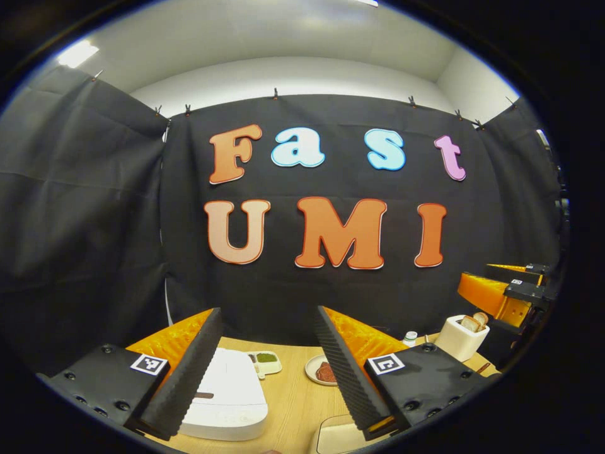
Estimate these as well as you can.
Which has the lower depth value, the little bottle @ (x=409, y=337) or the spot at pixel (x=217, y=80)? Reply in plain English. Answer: Should be the little bottle @ (x=409, y=337).
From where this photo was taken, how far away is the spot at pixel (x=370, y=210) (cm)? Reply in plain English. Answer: The spot at pixel (x=370, y=210) sits about 79.8 centimetres away.
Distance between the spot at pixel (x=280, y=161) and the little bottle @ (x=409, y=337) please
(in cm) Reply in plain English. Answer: About 91.4 centimetres, straight-line.
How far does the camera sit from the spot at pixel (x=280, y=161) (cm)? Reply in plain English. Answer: The spot at pixel (x=280, y=161) sits about 86.4 centimetres away.
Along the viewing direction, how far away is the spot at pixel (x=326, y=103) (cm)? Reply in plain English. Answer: It's roughly 87.8 centimetres from the lens.
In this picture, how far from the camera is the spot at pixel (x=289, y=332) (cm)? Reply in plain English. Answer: 79.5 centimetres or so.
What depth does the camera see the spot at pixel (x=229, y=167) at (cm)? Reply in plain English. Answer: 89.4 centimetres from the camera.
